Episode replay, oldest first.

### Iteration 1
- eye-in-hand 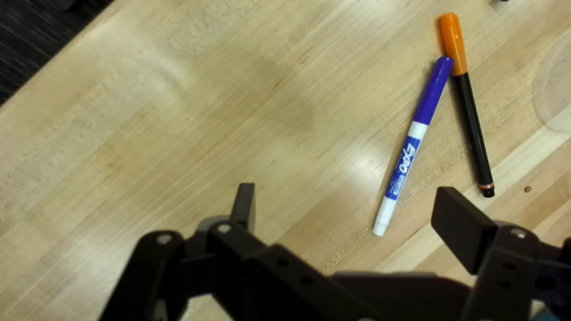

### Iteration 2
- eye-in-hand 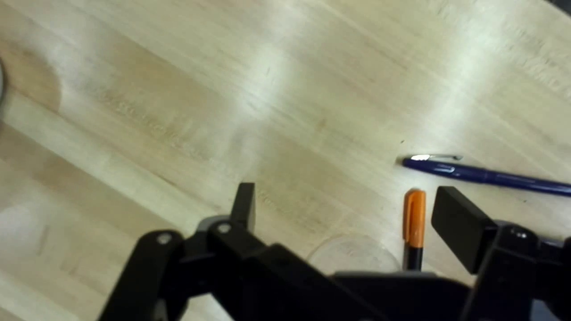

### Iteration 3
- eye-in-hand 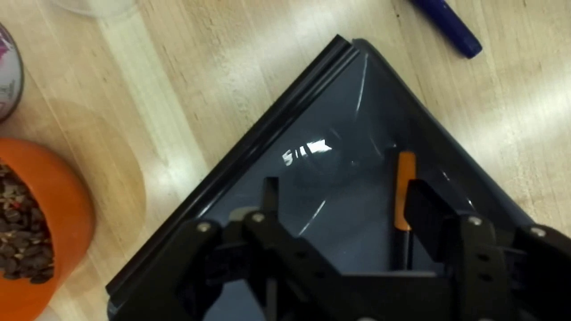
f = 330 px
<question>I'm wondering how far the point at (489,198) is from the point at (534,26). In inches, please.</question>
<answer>3.7 in</answer>
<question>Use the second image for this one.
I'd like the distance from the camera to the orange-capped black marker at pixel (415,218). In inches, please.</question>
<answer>9.9 in</answer>
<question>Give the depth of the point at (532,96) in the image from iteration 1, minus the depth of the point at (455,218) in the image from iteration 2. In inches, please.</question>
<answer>4.3 in</answer>
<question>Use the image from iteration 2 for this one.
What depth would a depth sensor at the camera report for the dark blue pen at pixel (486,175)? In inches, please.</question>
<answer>9.4 in</answer>
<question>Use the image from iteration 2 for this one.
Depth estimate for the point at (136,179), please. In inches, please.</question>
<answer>10.1 in</answer>
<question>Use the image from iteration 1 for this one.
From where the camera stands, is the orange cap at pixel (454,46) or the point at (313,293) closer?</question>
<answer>the point at (313,293)</answer>
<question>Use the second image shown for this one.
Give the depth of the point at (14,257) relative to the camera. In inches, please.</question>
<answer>10.5 in</answer>
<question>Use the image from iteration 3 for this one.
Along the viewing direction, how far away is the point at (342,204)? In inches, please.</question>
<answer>7.6 in</answer>
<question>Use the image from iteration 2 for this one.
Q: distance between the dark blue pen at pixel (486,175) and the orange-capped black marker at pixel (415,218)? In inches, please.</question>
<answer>2.3 in</answer>
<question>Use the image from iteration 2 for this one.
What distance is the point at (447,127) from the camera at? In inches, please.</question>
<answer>9.7 in</answer>
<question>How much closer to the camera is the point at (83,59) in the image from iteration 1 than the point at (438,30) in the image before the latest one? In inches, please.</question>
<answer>1.9 in</answer>
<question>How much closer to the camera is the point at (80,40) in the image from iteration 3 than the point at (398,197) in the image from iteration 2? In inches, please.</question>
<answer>2.1 in</answer>
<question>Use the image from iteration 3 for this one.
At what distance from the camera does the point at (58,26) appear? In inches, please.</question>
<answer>7.8 in</answer>
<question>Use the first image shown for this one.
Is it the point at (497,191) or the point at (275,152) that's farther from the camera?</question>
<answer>the point at (497,191)</answer>
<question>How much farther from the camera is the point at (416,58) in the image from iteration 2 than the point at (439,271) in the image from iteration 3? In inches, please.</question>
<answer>1.8 in</answer>
